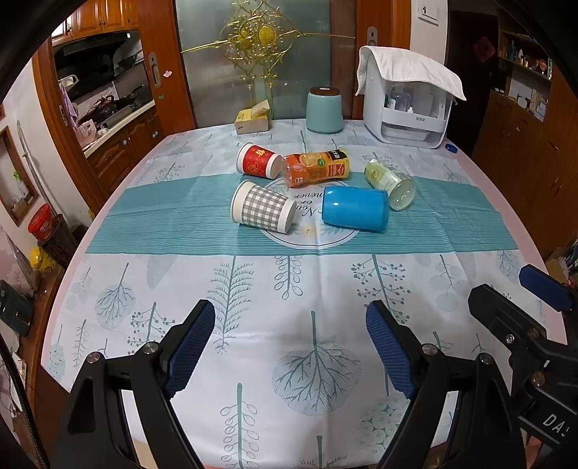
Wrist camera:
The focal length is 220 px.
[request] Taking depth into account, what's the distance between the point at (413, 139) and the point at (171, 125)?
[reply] The segment joining the point at (413, 139) and the point at (171, 125) has a length of 89 centimetres.
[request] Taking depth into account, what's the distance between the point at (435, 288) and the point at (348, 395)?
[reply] The segment joining the point at (435, 288) and the point at (348, 395) has a length of 20 centimetres.
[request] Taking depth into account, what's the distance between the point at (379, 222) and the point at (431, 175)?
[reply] The segment joining the point at (379, 222) and the point at (431, 175) has a length of 31 centimetres.
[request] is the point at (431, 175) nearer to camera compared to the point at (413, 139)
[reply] yes
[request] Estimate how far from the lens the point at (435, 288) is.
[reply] In this image, the depth of the point at (435, 288) is roughly 27 centimetres.
